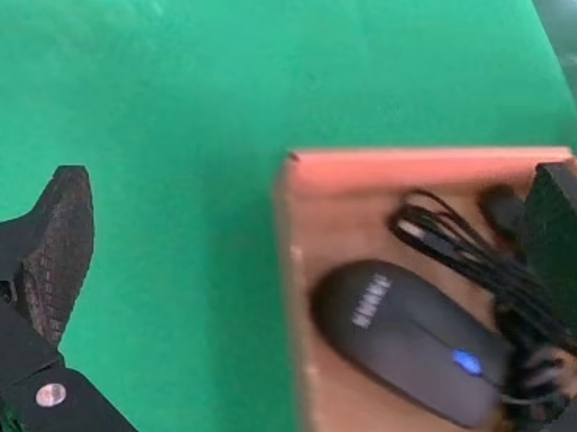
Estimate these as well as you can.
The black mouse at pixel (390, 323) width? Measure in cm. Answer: 5.7 centimetres
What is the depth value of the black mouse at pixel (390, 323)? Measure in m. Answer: 0.350 metres
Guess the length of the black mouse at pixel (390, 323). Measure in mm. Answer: 111 millimetres
